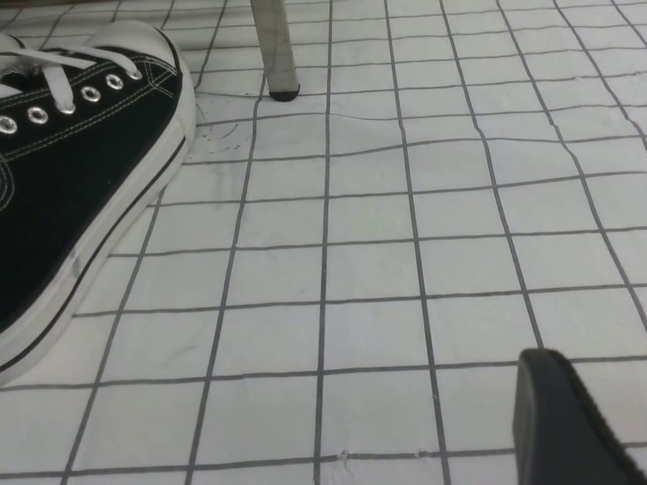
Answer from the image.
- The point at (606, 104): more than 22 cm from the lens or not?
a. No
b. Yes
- b
